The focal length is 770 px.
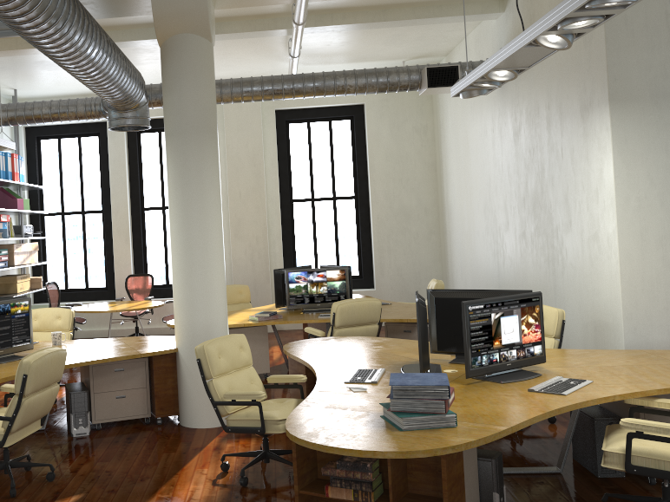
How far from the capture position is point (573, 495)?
17.8 feet

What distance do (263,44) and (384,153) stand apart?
149 inches

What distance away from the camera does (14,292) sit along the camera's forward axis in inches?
459

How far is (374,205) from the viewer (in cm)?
1391

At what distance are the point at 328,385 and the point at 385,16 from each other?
568 centimetres

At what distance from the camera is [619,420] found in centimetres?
579

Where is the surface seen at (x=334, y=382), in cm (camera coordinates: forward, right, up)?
(550, -1, -92)

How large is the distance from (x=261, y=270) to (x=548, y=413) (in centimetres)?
928

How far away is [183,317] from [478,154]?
18.6 feet

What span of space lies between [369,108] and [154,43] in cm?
516

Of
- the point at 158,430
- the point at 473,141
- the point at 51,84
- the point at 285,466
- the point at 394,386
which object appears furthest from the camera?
the point at 51,84

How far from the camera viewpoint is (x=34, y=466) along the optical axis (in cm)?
561

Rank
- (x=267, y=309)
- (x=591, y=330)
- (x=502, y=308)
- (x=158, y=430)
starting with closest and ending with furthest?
(x=502, y=308), (x=158, y=430), (x=591, y=330), (x=267, y=309)

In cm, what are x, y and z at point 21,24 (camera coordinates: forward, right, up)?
(491, -211, 154)

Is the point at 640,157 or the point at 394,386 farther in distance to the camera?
the point at 640,157

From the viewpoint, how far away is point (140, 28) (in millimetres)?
9307

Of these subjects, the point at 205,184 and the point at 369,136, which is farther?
the point at 369,136

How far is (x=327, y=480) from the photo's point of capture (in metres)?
4.54

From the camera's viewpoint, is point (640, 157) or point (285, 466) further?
point (640, 157)

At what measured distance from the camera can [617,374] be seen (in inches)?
221

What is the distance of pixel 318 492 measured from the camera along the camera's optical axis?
4335 millimetres

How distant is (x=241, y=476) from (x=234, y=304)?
5.86 m

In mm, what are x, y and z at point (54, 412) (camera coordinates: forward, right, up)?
(7857, -2957, -1724)
